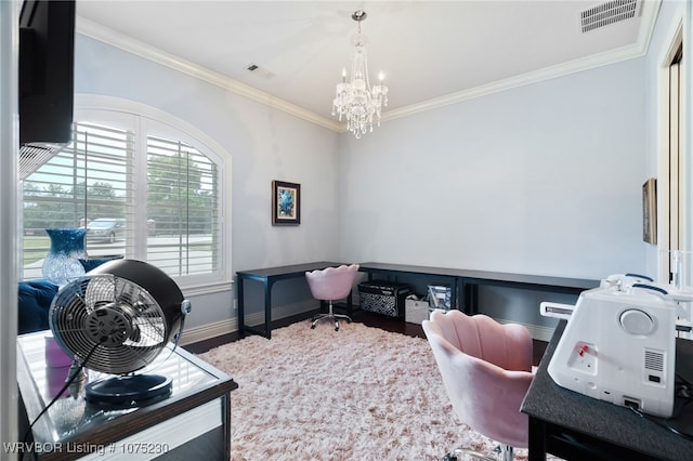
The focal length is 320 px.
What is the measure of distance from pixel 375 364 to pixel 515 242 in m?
2.03

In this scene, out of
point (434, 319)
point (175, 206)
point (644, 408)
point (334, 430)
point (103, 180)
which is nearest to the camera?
point (644, 408)

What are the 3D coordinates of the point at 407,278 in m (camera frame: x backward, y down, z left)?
(-4.40, 0.66, -0.83)

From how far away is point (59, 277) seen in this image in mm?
1368

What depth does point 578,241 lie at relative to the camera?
124 inches

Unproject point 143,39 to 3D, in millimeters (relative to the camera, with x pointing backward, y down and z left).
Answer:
(-2740, -1620, 1721)

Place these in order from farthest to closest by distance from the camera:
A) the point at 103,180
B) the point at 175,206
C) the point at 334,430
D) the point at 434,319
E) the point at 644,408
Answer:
the point at 175,206 > the point at 103,180 > the point at 334,430 > the point at 434,319 > the point at 644,408

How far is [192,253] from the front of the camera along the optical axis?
3254 mm

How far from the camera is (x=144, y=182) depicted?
2.89m

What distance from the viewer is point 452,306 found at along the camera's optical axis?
3.47 metres

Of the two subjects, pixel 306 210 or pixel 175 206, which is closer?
pixel 175 206

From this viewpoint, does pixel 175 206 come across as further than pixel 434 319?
Yes

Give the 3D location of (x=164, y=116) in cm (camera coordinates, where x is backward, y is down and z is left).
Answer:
(-300, -106, 169)

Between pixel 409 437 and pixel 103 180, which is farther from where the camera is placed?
pixel 103 180

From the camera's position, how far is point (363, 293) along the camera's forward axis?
4.35 metres

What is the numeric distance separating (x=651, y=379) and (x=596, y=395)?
139mm

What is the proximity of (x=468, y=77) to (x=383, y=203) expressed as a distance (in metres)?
1.83

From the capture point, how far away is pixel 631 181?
2.92 m

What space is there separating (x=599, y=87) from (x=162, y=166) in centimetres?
417

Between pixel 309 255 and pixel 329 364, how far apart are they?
6.47ft

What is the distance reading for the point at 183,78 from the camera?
3.14 meters

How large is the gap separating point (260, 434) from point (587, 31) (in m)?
3.81

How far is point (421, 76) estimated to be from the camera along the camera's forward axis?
3393 mm
